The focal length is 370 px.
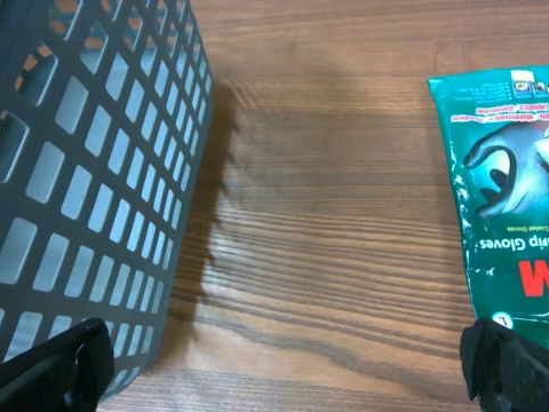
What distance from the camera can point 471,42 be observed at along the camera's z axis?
40.7 cm

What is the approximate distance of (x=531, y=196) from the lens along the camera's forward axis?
1.043ft

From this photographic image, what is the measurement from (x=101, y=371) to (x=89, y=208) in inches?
5.25

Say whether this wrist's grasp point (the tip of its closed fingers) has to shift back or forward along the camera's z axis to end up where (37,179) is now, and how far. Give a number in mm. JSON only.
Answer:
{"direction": "forward", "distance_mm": 72}

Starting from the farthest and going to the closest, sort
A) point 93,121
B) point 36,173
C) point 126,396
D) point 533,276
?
point 126,396 > point 533,276 > point 93,121 > point 36,173

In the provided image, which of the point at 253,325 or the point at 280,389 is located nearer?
the point at 280,389

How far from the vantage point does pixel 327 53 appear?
43.9 cm

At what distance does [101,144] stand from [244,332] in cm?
20.9

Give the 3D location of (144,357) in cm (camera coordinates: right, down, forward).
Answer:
(-10.4, 12.2, 30.2)

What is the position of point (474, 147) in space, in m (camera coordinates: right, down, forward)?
(0.191, -0.056, 0.344)

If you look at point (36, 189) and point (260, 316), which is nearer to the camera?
point (36, 189)

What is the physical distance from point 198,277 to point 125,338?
111 millimetres

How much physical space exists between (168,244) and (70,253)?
13.0cm

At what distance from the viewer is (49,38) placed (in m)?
0.166

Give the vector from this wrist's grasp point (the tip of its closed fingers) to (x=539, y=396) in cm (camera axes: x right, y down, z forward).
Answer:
(4.7, 0.3, -2.7)

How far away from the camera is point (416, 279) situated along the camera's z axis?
1.072 ft

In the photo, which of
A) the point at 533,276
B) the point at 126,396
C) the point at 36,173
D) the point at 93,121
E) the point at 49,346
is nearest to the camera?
the point at 49,346

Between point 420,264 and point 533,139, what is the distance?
0.162 m

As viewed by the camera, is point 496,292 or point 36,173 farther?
point 496,292

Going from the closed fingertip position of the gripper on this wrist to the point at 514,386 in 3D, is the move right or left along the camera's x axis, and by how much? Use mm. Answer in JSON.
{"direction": "right", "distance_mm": 47}

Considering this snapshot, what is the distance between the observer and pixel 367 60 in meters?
0.424

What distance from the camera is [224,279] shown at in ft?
1.186

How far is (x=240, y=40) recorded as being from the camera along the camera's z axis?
471mm

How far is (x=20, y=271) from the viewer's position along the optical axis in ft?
0.536

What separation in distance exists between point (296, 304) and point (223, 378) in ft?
0.297

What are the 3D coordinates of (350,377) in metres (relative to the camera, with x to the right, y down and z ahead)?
(0.065, 0.145, 0.310)

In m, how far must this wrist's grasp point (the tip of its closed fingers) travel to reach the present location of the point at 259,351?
0.256
